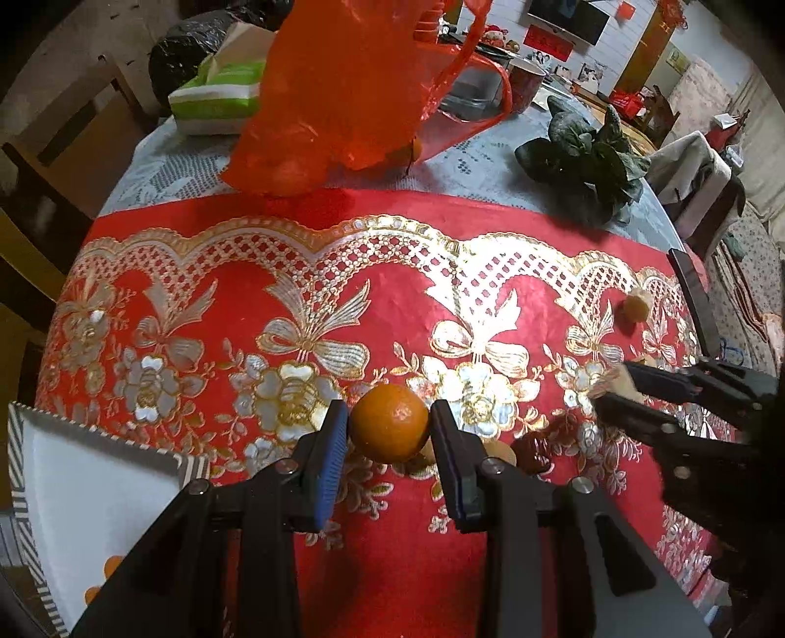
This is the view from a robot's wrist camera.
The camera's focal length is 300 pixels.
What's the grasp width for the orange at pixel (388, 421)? 1.1 in.
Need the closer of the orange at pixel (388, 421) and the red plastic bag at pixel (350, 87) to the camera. The orange.
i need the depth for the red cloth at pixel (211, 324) 6.7 in.
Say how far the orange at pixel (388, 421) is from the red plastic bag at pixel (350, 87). 7.0 in.
